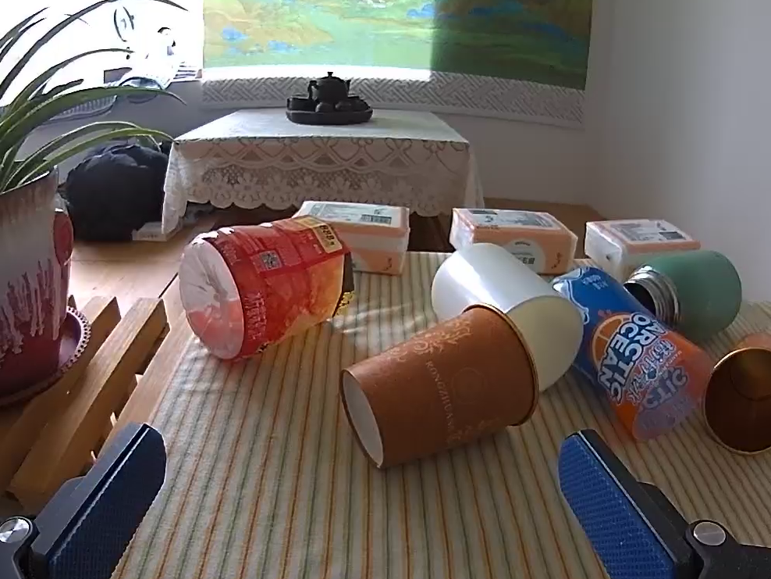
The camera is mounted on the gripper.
* **the red package located at (268, 293) depth from viewpoint:** 281 mm
* **the red package located at (268, 293) est. width:** 76 mm
* **the red package located at (268, 293) longest visible dimension:** 112 mm
* **measured depth of the white cup located at (506, 301):** 268 mm
